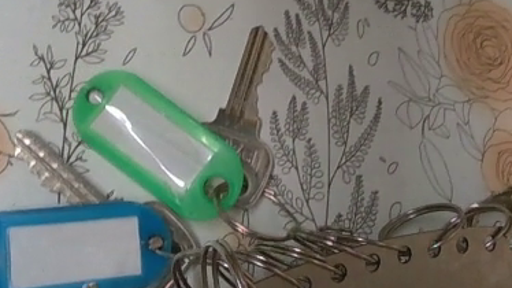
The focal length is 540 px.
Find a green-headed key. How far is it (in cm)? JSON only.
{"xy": [126, 121], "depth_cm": 13.8}
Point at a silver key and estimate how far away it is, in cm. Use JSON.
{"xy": [236, 122], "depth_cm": 14.9}
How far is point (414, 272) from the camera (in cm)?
12.7
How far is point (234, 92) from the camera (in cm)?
15.1
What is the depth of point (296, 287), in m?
0.115
